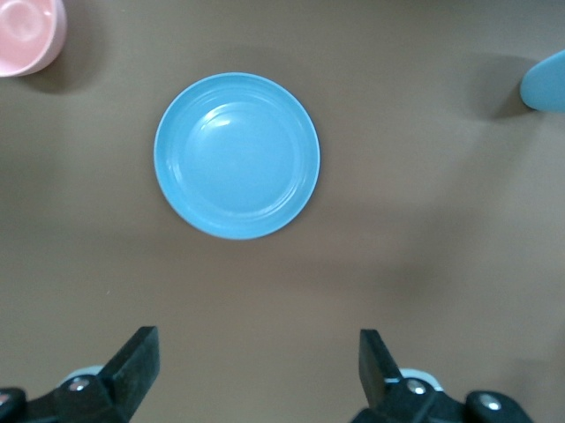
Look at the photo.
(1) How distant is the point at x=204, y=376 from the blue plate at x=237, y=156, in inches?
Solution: 12.8 in
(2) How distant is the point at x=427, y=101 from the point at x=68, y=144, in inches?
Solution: 17.9 in
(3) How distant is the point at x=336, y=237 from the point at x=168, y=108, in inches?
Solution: 10.5 in
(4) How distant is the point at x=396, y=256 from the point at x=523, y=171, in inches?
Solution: 7.9 in
